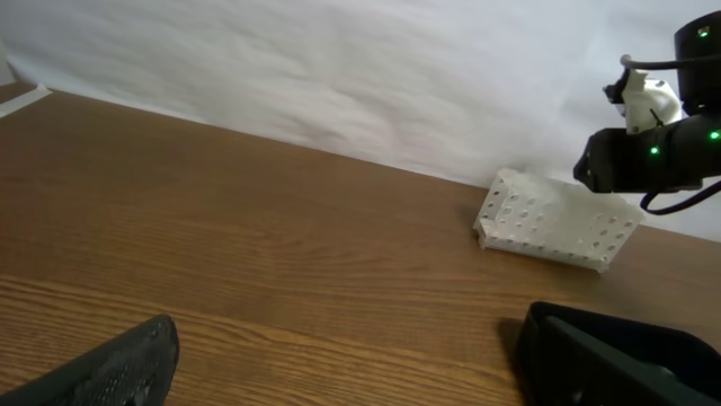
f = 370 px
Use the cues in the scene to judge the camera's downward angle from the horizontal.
30°

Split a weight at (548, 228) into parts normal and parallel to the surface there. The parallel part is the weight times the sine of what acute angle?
89°

